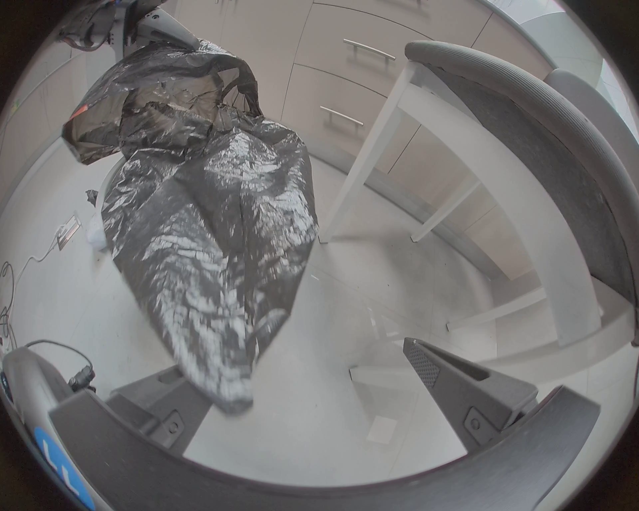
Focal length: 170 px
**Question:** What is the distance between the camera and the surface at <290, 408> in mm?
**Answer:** around 258 mm

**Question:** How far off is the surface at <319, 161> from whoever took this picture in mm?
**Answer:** around 669 mm

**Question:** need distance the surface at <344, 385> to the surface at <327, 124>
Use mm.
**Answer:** around 750 mm

